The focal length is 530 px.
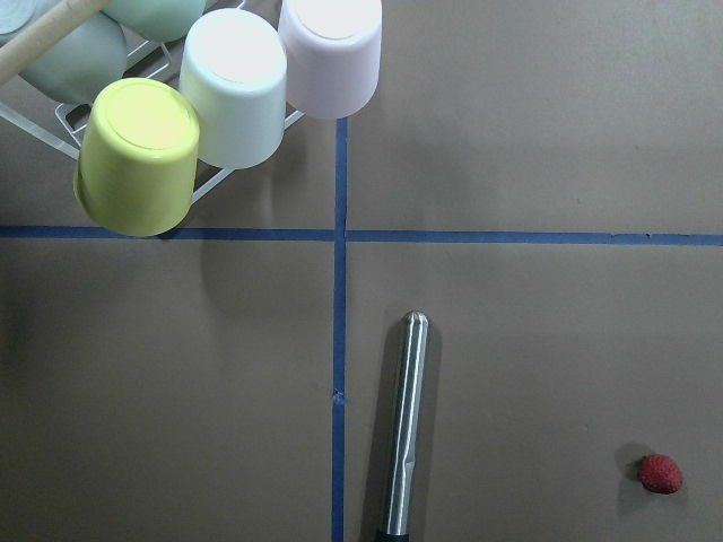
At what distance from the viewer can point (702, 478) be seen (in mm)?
437

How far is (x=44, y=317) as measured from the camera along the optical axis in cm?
43.0

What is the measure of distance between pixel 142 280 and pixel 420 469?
10.89 inches

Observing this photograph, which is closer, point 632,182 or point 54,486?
point 54,486

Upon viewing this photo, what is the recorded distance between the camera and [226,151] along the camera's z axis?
0.342 metres

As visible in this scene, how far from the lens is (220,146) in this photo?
337 mm

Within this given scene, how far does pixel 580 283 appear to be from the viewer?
44.7 centimetres

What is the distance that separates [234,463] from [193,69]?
0.982ft

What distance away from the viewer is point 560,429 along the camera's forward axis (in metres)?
0.437

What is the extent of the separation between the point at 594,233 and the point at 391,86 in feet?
0.709

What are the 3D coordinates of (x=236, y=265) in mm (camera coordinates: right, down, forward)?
(-105, -7, 439)

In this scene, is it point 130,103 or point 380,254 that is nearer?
point 130,103

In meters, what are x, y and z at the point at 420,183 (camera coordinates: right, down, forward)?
(0.050, -0.078, 0.450)

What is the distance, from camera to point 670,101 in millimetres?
463

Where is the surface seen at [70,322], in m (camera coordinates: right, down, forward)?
(-0.239, 0.040, 0.431)

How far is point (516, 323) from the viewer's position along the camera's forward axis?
0.443 m

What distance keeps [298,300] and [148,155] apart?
0.606 feet

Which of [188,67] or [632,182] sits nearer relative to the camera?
[188,67]

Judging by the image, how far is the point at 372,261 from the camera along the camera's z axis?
1.454 ft

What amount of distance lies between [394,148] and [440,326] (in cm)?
15.7

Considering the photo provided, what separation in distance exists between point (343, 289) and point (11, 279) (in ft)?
0.899
